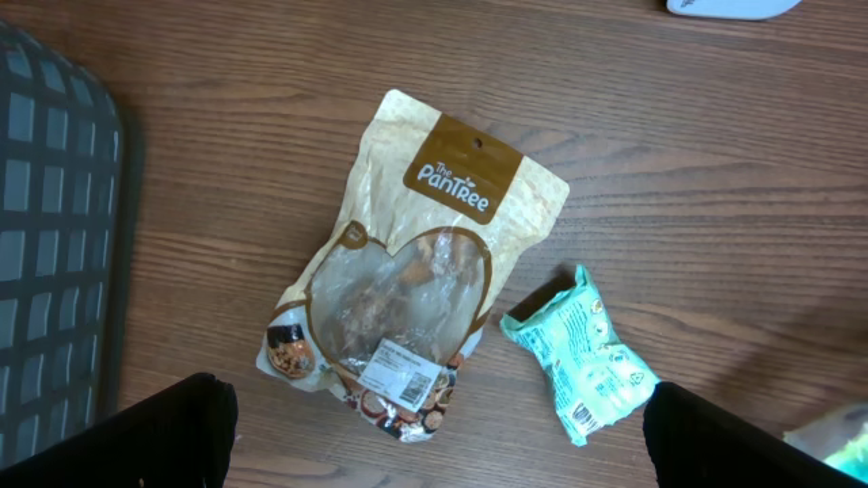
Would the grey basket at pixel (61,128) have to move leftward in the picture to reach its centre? no
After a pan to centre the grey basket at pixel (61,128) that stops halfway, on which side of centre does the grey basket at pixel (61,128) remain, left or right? left
